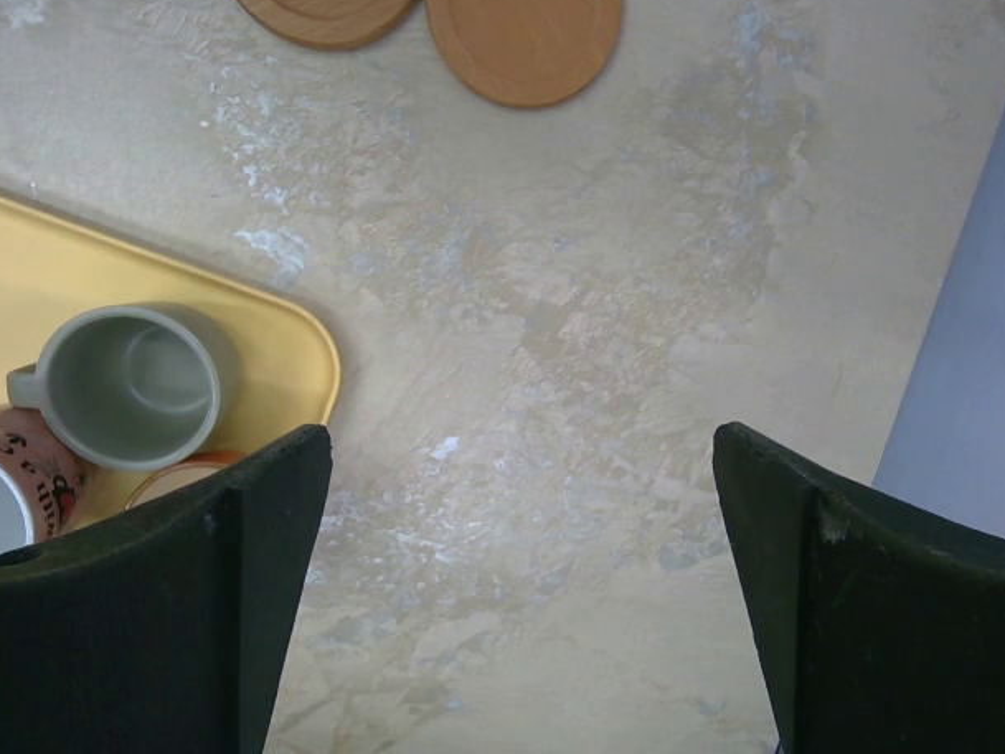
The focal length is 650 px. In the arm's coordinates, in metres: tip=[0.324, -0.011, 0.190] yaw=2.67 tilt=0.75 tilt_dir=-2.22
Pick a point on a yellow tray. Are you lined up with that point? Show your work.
Yellow tray: pixel (55, 268)
Where the gripper would land, going straight down: (467, 342)
Offset right in the picture ≈ -0.182 m
Offset up in the picture ≈ 0.038 m
Picture right, in the arm's axes = (cos(yaw), sin(yaw)) = (cos(2.67), sin(2.67)) = (-0.891, 0.454)
Picture up, in the arm's axes = (-sin(yaw), cos(yaw)) = (-0.454, -0.891)
Move = offset right · picture right + offset up · picture up = -0.182 · (-0.891, 0.454) + 0.038 · (-0.454, -0.891) = (0.145, -0.116) m
New position = tip + move = (0.324, -0.011) + (0.145, -0.116) = (0.469, -0.127) m
Distance to move = √(0.145² + (-0.116)²) = 0.186 m
Lined up (within 0.02 m)? 0.186 ≥ 0.02, so no
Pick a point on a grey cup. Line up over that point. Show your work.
Grey cup: pixel (131, 383)
Where the gripper would land, going straight down: (467, 342)
Offset right in the picture ≈ -0.153 m
Offset up in the picture ≈ -0.014 m
Picture right, in the arm's axes = (cos(yaw), sin(yaw)) = (cos(2.67), sin(2.67)) = (-0.891, 0.454)
Picture up, in the arm's axes = (-sin(yaw), cos(yaw)) = (-0.454, -0.891)
Move = offset right · picture right + offset up · picture up = -0.153 · (-0.891, 0.454) + (-0.014) · (-0.454, -0.891) = (0.143, -0.057) m
New position = tip + move = (0.324, -0.011) + (0.143, -0.057) = (0.467, -0.068) m
Distance to move = √(0.143² + (-0.057)²) = 0.154 m
Lined up before moving (within 0.02 m)? 0.154 ≥ 0.02, so no
